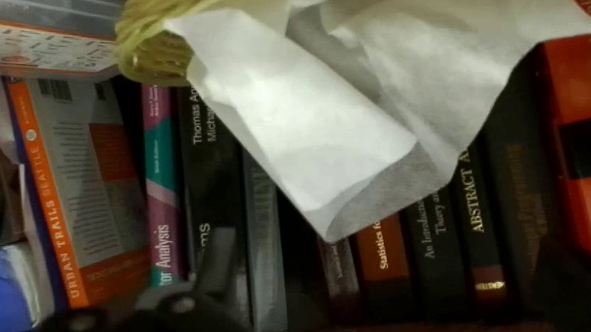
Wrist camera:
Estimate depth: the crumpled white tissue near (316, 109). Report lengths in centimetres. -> about 18.7 centimetres
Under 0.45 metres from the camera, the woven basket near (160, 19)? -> yes
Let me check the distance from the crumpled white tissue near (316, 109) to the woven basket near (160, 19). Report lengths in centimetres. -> about 6.1 centimetres
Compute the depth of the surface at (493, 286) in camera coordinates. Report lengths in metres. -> about 0.322 metres
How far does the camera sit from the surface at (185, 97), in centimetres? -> about 36.7 centimetres
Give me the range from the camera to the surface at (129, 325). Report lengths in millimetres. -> about 111 millimetres
